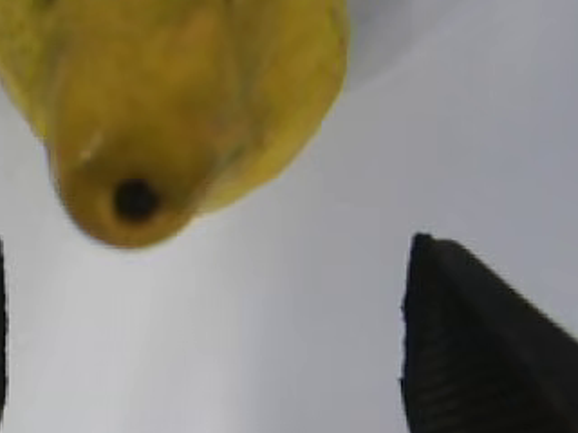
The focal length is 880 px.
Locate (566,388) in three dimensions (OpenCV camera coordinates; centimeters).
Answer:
(2.5, 1.6, 8.7)

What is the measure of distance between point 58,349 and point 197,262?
1.75 inches

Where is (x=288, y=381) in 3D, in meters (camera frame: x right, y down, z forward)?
(-0.001, 0.044, 0.248)

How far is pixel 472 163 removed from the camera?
0.782 ft

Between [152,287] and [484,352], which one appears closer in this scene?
[484,352]

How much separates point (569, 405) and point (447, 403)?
2.6 centimetres

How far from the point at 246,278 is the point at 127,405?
0.048 metres

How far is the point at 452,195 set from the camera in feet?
0.788

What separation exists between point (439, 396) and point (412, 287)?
0.015 meters

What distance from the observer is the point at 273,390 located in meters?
0.248

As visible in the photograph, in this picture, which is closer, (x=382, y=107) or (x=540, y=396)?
(x=540, y=396)

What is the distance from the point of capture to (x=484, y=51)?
0.760ft

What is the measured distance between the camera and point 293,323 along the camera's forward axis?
0.802ft

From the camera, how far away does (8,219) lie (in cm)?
23.0

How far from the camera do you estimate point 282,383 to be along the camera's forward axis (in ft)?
0.814

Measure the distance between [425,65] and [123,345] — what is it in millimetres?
110

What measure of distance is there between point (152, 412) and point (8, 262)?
0.186ft

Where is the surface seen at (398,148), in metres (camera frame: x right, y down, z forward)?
(0.029, -0.018, 0.236)

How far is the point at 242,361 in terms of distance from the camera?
0.807 feet

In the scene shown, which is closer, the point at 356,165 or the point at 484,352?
the point at 484,352

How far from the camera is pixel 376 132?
234 millimetres
